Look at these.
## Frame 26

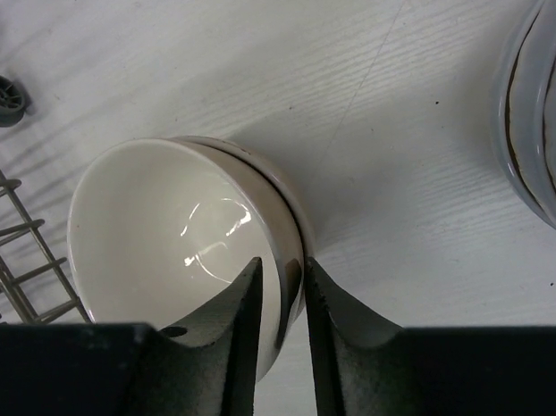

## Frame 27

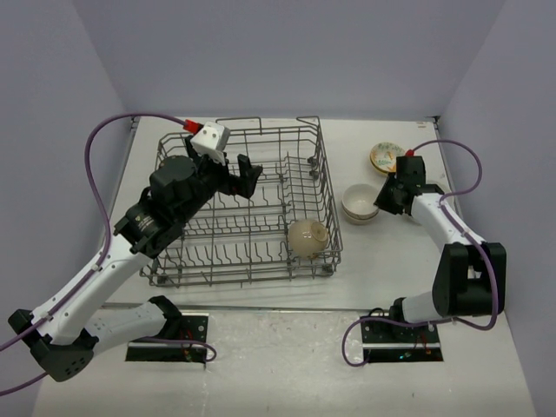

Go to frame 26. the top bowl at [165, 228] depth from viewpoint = 207mm.
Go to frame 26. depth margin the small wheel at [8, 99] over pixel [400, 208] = 40mm.
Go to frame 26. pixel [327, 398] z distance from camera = 82mm.
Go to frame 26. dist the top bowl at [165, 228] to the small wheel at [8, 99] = 147mm.
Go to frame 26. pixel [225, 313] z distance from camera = 89mm.
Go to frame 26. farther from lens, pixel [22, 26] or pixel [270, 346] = Pixel [22, 26].
